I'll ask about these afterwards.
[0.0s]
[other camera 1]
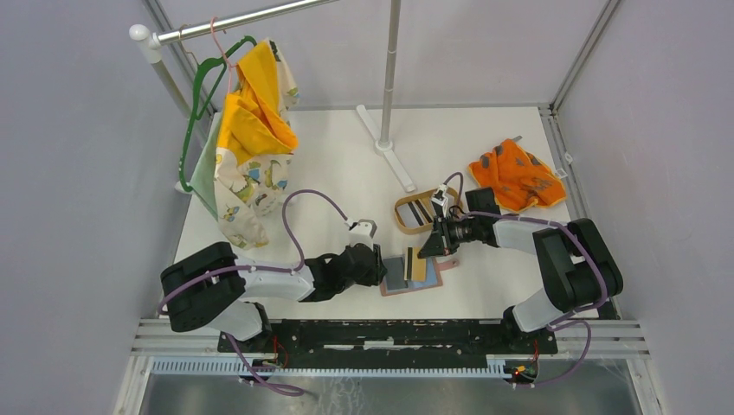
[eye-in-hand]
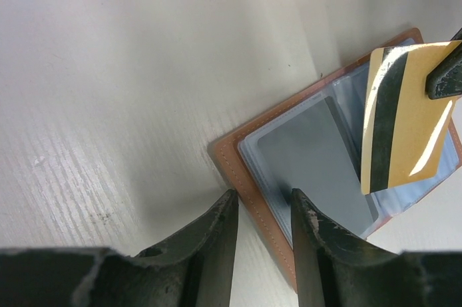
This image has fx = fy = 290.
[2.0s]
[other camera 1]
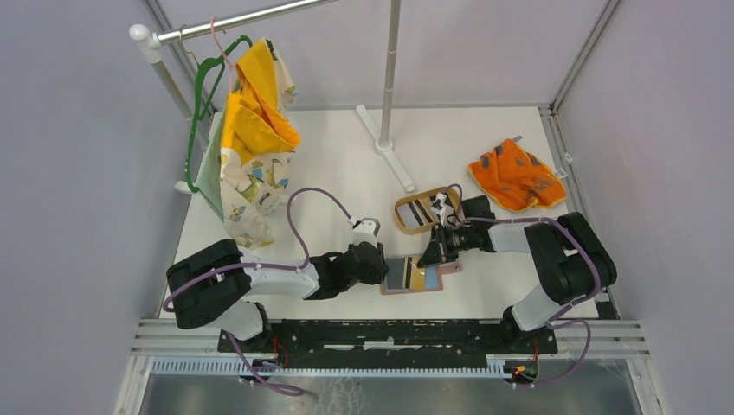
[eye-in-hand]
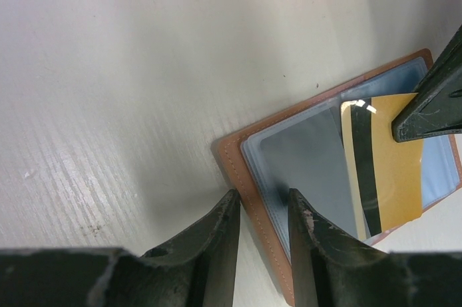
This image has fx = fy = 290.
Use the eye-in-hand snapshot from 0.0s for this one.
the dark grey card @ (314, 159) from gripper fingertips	36 millimetres
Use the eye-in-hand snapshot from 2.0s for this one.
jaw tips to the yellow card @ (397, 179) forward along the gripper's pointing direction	22 millimetres
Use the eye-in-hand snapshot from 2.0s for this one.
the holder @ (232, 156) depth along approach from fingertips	14 millimetres
